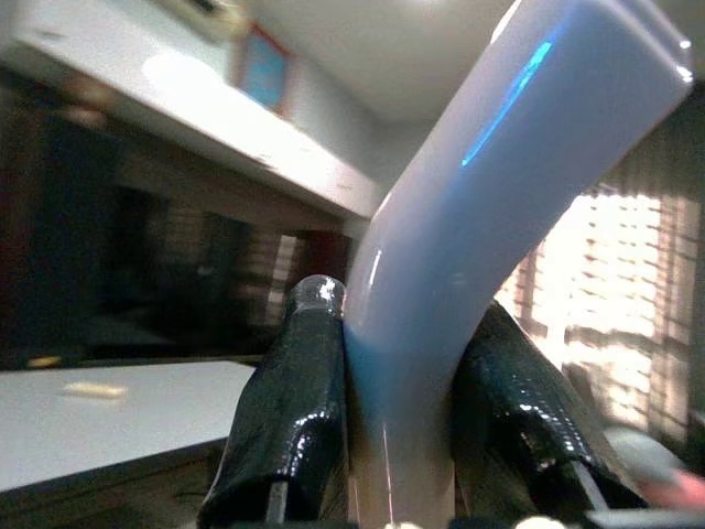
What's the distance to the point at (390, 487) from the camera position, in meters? 0.076
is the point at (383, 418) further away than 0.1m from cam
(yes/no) no
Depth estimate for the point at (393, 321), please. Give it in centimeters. 6.6
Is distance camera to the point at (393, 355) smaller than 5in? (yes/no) yes
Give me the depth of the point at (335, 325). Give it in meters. 0.076
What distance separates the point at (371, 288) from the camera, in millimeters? 68
